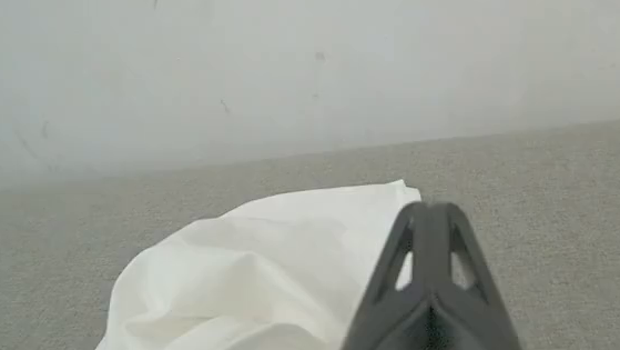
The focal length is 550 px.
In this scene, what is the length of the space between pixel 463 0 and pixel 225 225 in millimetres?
350

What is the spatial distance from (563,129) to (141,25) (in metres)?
0.447

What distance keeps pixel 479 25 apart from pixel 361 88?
0.150 meters

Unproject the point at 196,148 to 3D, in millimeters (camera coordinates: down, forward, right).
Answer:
(-33, 716, -133)

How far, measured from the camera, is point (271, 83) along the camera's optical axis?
2.085 ft

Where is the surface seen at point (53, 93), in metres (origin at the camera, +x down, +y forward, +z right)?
(-0.094, 0.703, -0.288)

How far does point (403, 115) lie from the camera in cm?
62.8

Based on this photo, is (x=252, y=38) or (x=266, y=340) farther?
(x=252, y=38)

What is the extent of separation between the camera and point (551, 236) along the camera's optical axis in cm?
33.9

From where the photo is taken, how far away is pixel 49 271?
44.5cm

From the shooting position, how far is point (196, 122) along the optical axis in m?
0.691

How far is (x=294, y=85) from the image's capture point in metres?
0.631

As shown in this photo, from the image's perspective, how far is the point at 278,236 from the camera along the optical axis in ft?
1.064

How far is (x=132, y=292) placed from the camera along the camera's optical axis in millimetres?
283

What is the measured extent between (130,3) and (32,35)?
124 millimetres

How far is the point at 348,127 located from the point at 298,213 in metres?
0.304

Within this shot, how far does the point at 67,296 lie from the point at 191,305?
0.596 ft

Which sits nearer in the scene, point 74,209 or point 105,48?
point 74,209

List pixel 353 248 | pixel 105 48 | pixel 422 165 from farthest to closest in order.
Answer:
pixel 105 48
pixel 422 165
pixel 353 248

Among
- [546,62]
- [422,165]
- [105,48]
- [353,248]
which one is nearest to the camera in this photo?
[353,248]

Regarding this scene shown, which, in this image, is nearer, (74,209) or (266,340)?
(266,340)

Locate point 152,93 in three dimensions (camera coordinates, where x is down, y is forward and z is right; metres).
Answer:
(-0.093, 0.676, -0.174)

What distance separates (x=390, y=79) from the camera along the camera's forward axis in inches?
23.64
